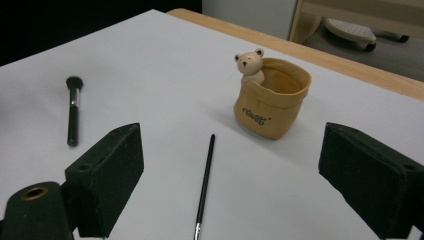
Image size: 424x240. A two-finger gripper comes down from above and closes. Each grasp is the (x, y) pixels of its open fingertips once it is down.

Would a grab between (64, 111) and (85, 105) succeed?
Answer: Yes

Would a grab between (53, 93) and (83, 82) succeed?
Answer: No

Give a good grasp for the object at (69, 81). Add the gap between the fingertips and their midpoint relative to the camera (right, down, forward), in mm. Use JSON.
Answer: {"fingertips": [[63, 113], [86, 107]], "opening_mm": 32, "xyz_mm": [-205, -14, 325]}

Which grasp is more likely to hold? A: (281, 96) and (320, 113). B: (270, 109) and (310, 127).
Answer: A

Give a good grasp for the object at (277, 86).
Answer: [[231, 77], [289, 58]]

